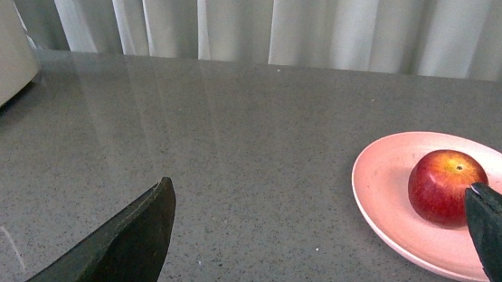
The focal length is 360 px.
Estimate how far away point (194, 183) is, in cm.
44.9
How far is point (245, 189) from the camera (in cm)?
43.9
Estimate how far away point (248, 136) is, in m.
0.537
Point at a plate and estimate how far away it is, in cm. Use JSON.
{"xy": [383, 194], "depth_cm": 42.7}
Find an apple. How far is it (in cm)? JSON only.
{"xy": [446, 184], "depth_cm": 35.5}
